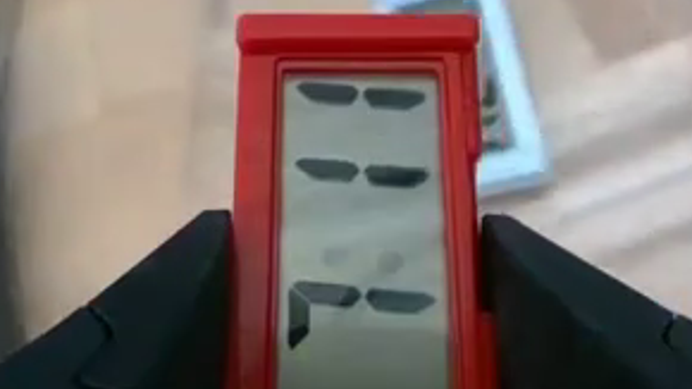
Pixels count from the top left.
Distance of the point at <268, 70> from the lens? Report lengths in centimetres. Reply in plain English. Seen from the camera, the point at <268, 70> lies at a depth of 10.6 centimetres.
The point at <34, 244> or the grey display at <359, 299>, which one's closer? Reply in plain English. In the comparison between the grey display at <359, 299> and the point at <34, 244>, the closer to the camera is the grey display at <359, 299>.
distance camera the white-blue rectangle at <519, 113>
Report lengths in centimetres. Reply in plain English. The camera sees the white-blue rectangle at <519, 113> at a depth of 19.7 centimetres.
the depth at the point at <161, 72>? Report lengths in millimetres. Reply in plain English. The point at <161, 72> sits 249 millimetres from the camera.
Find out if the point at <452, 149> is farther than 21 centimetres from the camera no
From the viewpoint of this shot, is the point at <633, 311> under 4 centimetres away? no
